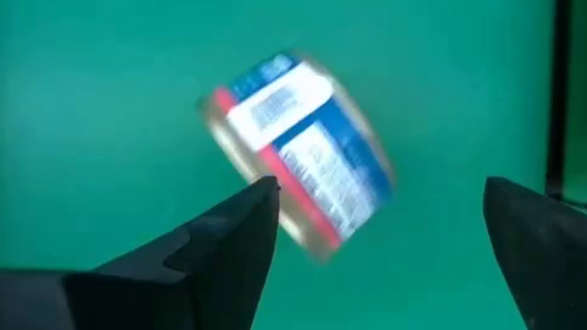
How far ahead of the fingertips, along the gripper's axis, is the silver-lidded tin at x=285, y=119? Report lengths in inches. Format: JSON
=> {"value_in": 0.9}
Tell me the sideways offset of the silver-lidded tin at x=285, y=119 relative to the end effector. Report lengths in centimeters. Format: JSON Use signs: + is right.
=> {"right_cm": -2.6}
